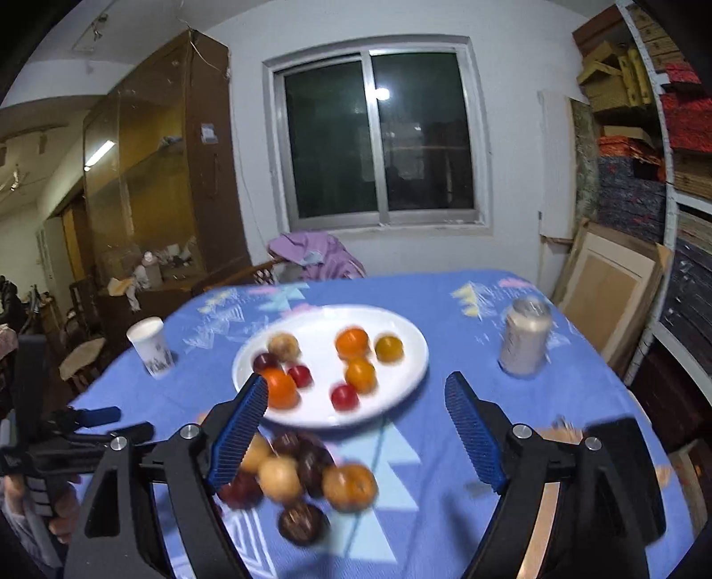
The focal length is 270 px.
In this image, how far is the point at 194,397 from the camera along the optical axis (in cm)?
32.7

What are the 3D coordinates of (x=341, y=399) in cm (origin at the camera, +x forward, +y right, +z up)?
(27.9, -1.7, -10.1)

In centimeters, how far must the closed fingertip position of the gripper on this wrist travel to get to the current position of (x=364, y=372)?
17.6

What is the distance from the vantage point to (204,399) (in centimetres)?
32.5

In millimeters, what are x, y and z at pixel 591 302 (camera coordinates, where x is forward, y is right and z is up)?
(928, 1082, 8)

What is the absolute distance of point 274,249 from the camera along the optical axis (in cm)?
123.2

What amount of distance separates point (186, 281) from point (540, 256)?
6.085 feet

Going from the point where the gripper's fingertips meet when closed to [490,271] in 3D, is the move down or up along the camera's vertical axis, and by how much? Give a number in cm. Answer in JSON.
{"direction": "up", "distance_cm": 11.7}

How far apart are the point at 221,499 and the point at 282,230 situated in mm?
1504

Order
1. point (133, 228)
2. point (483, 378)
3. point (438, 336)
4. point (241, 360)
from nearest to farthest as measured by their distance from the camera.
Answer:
point (483, 378), point (241, 360), point (438, 336), point (133, 228)

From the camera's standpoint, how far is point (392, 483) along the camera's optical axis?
20.6 cm

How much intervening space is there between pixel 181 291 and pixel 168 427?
974 mm

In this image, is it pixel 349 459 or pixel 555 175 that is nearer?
pixel 349 459

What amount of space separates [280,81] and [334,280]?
1.45m

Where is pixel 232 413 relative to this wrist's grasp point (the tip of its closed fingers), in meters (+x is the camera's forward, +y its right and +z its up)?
(-0.048, -0.044, -0.001)

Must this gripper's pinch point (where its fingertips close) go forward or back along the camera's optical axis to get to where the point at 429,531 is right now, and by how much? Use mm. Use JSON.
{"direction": "forward", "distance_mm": 26}

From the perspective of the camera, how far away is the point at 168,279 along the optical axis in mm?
1202

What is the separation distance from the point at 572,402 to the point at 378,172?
140.1cm

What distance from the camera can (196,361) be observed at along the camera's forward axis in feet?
1.36

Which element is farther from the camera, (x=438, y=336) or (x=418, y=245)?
(x=418, y=245)

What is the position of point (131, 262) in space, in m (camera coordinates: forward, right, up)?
(1.429, -1.592, 0.295)

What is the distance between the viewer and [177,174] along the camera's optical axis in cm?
102.3

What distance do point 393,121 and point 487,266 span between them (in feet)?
3.09

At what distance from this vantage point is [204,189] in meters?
1.10

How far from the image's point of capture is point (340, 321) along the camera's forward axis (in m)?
0.46

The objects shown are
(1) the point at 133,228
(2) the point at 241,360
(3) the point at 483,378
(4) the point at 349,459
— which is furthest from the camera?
(1) the point at 133,228

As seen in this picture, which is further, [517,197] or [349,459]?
[517,197]
